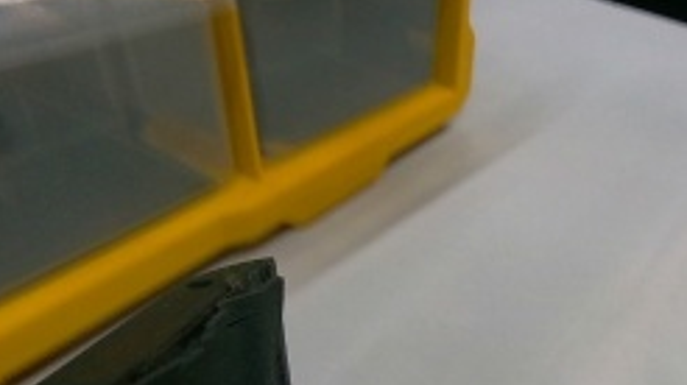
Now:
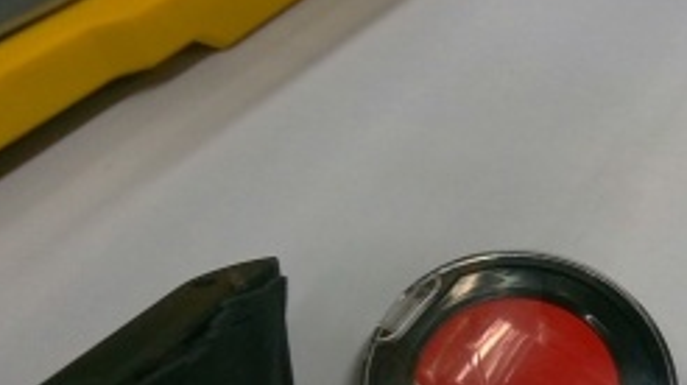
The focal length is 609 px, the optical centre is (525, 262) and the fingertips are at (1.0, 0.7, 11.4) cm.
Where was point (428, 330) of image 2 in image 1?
out of view
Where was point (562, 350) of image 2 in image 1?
out of view
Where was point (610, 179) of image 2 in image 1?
[585, 346]
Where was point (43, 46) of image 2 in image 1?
[186, 225]
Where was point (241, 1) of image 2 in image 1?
[318, 194]
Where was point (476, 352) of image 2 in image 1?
out of view
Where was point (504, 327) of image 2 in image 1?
out of view
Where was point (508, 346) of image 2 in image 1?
out of view
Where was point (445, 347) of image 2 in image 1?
out of view
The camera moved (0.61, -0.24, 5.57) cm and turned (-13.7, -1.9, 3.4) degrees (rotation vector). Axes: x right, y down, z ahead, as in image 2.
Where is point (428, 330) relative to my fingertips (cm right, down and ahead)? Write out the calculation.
Match in image 1: out of view, so can't triangulate
Depth: about 12.2 cm
Right of the camera = (x - centre x) * depth / focal length = (428 - 525) * 12.2 / 609 = -1.9 cm
Down from the camera = (y - centre y) * depth / focal length = (330 - 262) * 12.2 / 609 = 1.4 cm
From the fingertips = (right, down, depth) - fingertips = (-1.9, 1.4, 12.2) - (1.0, 0.7, 11.4) = (-2.9, 0.7, 0.8) cm
Between the fingers? maybe
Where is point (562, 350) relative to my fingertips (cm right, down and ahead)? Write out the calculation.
Match in image 1: out of view, so can't triangulate
Depth: about 12.3 cm
Right of the camera = (x - centre x) * depth / focal length = (562 - 525) * 12.3 / 609 = 0.7 cm
Down from the camera = (y - centre y) * depth / focal length = (350 - 262) * 12.3 / 609 = 1.8 cm
From the fingertips = (right, down, depth) - fingertips = (0.7, 1.8, 12.3) - (1.0, 0.7, 11.4) = (-0.3, 1.1, 0.9) cm
Between the fingers? maybe
